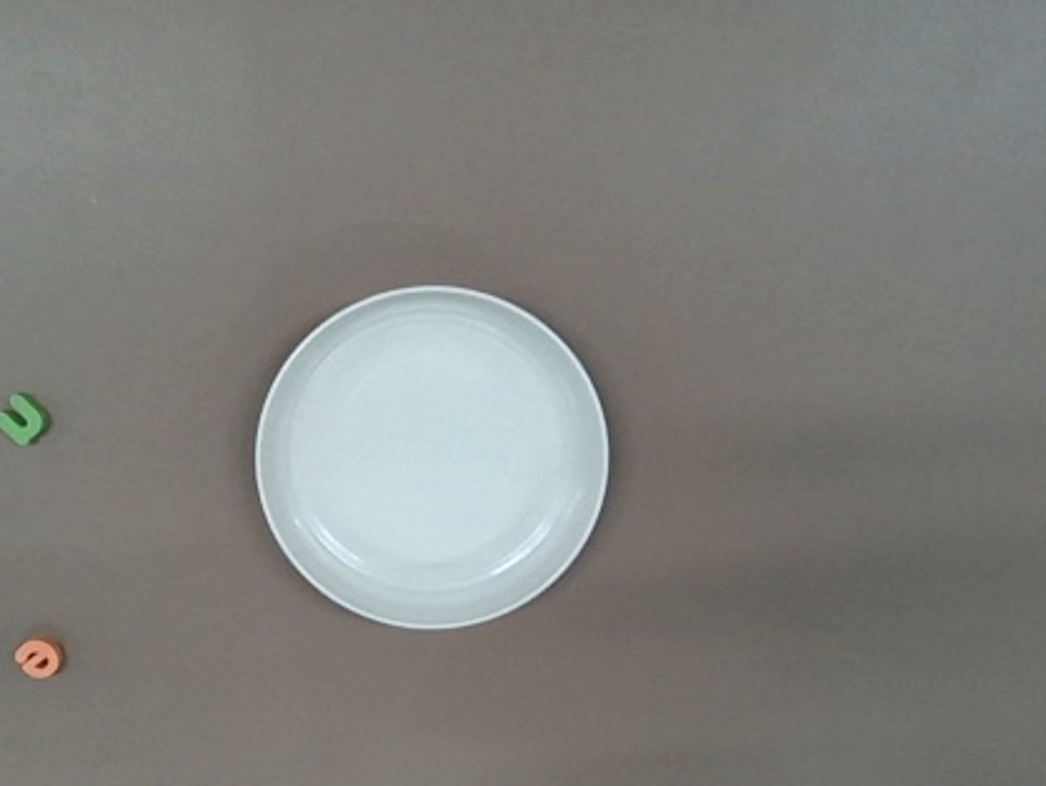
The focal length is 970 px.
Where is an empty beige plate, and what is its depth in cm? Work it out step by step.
Position in the image: (434, 454)
Edge pixels: (253, 458), (609, 458)
Apparent size = 609 − 253 = 356 px
Real size ≈ 20.0 cm
Depth = focal length × real size / apparent size = 970 × 20.0 / 356 = 54.5 cm
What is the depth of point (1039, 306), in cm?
54.5
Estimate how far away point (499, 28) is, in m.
0.504
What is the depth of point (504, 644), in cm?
60.4
